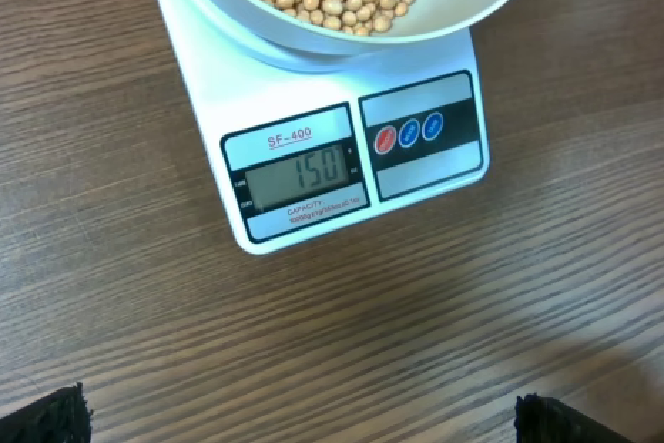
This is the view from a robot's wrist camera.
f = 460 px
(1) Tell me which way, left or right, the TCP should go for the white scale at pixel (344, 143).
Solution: right
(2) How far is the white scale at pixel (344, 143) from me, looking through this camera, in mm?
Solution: 236 mm
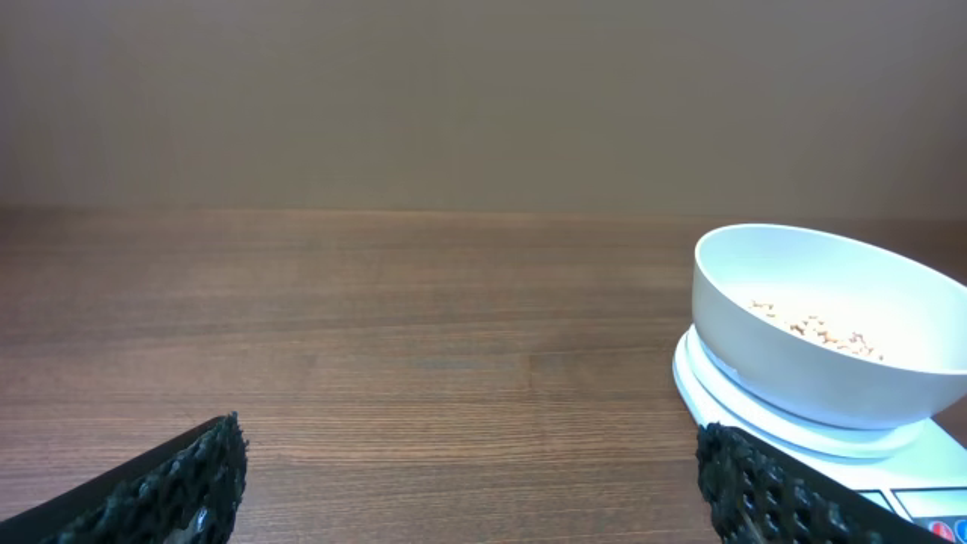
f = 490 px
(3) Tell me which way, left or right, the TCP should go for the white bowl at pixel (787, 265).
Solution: right
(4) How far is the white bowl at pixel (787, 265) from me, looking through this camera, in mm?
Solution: 376 mm
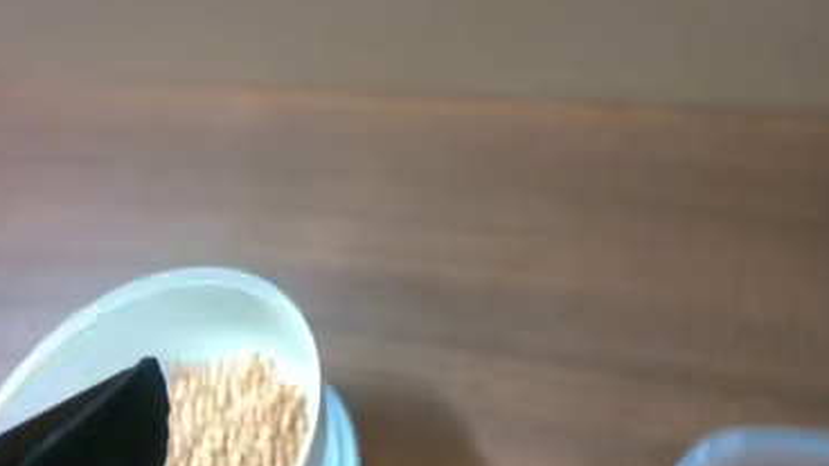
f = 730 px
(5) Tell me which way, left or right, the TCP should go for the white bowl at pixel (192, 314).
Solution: left
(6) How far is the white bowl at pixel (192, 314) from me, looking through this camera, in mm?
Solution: 404 mm
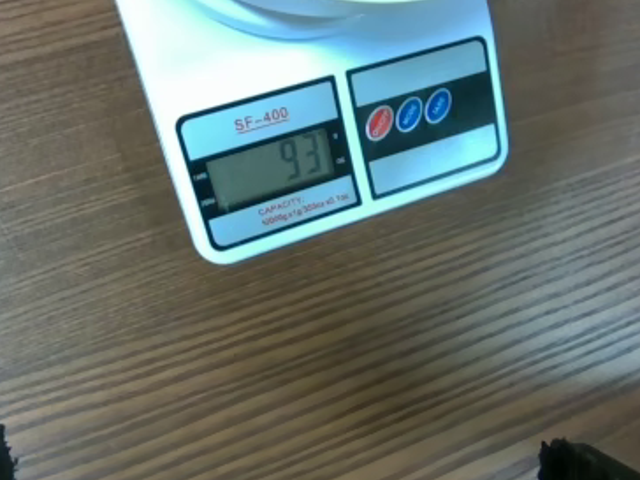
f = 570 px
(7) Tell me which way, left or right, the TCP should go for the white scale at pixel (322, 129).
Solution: right
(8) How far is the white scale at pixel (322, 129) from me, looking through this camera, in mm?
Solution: 235 mm
